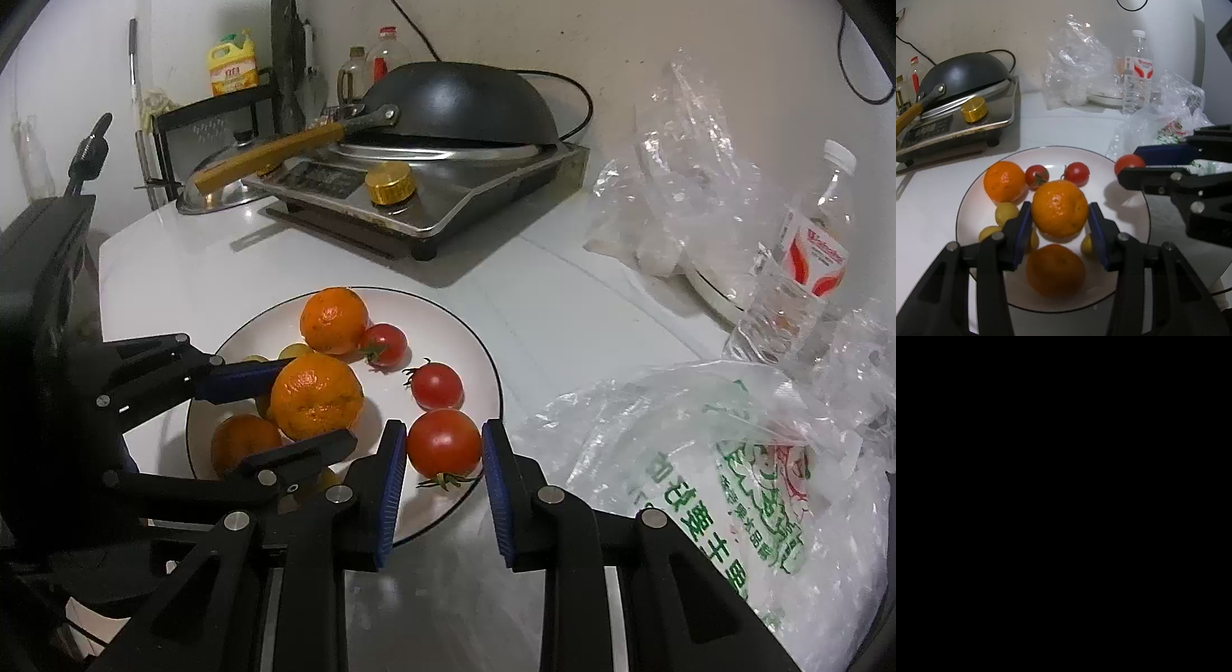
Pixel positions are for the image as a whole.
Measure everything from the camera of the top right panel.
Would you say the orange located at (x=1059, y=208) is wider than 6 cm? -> no
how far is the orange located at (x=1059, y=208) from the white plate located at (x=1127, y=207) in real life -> 8.0 cm
